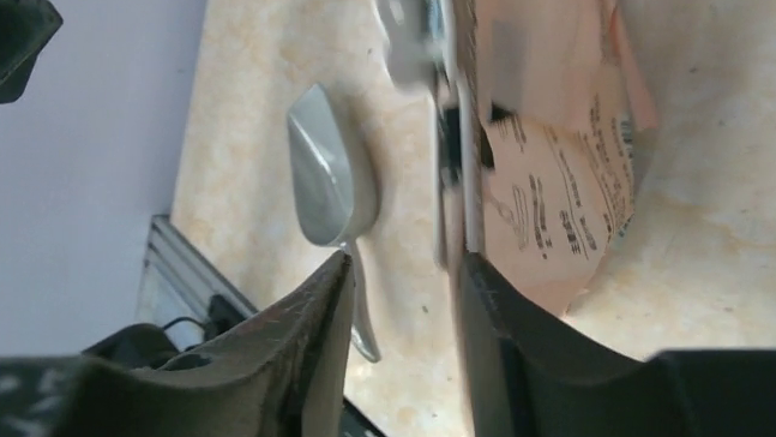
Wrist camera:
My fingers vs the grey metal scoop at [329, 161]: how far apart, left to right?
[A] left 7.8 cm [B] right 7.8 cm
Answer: [A]
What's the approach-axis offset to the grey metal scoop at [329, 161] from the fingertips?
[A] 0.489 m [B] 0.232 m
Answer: [B]
